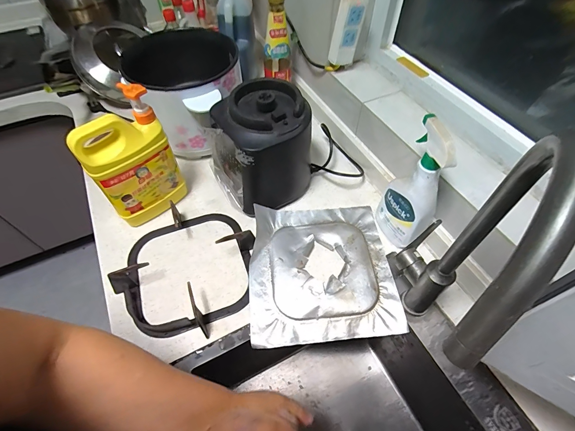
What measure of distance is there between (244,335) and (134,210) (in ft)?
1.053

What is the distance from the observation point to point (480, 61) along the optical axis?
0.870 meters

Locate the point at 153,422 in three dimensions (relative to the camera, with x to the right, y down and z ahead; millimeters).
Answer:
(-133, 207, 310)

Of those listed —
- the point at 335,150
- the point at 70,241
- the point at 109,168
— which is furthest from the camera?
the point at 70,241

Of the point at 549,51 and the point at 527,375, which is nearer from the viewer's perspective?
the point at 527,375

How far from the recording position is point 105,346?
1.023 ft

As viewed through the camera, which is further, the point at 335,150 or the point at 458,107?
the point at 335,150

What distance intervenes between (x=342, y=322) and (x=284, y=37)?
65.2cm

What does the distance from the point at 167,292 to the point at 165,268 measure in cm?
4.8

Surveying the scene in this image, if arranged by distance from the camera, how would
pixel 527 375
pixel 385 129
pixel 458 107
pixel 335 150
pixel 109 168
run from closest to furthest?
pixel 527 375 < pixel 109 168 < pixel 458 107 < pixel 385 129 < pixel 335 150

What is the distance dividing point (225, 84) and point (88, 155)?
0.298m

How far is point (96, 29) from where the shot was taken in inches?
40.07

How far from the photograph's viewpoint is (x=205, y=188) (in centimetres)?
70.5

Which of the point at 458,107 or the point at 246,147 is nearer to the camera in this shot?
the point at 246,147

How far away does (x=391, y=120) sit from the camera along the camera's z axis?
0.645m

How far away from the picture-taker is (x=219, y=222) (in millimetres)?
648

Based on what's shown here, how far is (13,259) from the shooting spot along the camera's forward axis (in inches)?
57.36

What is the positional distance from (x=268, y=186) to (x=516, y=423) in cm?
54.0

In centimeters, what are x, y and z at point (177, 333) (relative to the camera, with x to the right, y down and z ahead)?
(-18.3, 19.6, 51.9)

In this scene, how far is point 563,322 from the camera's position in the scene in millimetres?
231

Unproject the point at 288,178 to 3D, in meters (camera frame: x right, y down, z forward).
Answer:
(0.003, -0.073, 0.617)

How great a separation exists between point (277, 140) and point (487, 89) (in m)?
0.758

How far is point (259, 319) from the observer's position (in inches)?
21.02
